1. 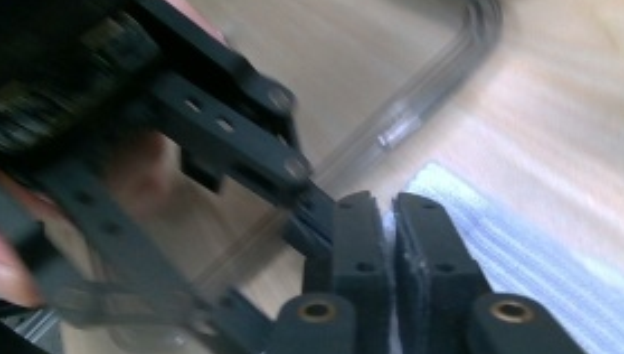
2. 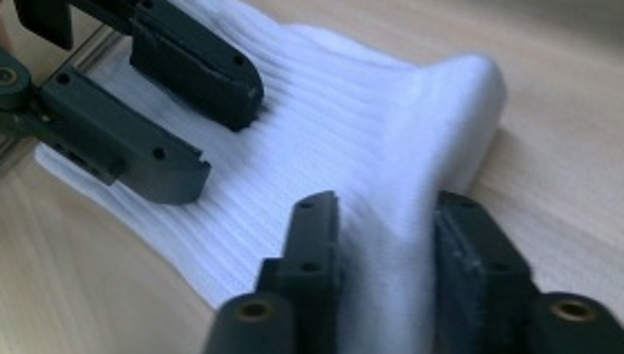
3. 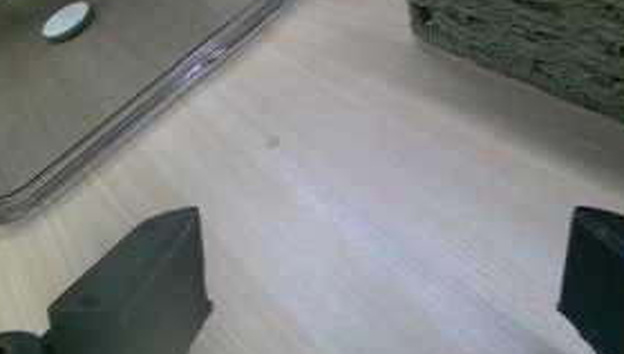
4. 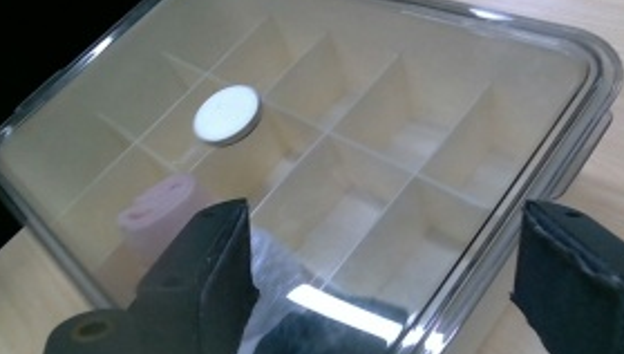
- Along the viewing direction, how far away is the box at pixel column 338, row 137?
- 25.1 centimetres
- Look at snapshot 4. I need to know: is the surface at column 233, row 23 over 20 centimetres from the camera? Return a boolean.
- true
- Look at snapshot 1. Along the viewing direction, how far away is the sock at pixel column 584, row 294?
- 12.3 centimetres
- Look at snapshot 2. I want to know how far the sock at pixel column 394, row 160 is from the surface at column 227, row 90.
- 6.0 centimetres
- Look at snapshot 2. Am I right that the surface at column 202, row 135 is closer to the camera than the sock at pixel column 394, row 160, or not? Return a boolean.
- false
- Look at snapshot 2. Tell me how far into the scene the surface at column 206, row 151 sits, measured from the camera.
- 15.5 centimetres
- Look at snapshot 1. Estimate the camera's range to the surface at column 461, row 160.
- 16.7 centimetres
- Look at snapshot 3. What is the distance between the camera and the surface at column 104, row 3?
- 34.7 centimetres
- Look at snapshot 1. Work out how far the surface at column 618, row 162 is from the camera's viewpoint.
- 13.8 centimetres
